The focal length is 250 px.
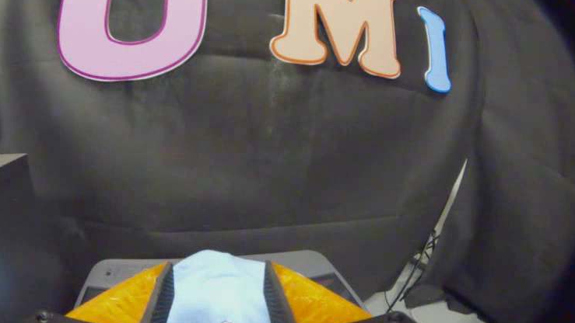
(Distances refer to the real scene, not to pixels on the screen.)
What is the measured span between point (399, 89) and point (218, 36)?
40.5cm

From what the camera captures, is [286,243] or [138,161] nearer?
[138,161]

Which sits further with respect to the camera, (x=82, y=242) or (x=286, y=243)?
(x=286, y=243)

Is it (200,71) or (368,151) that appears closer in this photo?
(200,71)

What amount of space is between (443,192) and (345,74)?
0.584 metres

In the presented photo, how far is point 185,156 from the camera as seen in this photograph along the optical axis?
15.89 inches

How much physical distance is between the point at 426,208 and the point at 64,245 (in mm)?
986

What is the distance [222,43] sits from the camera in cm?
36.1

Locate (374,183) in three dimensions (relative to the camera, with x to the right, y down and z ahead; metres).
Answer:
(0.210, 0.057, 0.582)

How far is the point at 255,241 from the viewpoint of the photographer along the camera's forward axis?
516 mm

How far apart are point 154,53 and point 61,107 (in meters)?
0.195

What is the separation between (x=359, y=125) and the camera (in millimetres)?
511

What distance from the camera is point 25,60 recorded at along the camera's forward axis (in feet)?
0.739

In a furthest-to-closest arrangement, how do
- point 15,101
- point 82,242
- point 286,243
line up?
point 286,243 → point 82,242 → point 15,101

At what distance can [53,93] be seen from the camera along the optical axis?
0.276 meters

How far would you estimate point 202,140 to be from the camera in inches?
15.98

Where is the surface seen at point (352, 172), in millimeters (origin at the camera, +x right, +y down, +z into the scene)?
(142, 27, 545)

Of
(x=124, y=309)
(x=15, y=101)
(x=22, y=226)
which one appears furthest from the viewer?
(x=15, y=101)

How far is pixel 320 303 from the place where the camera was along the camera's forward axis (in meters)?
0.096

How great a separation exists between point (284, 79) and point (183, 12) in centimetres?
21.6

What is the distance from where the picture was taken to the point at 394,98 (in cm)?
52.5

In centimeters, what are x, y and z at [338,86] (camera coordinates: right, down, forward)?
(10.4, -16.2, 46.5)

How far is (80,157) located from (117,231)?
186 millimetres
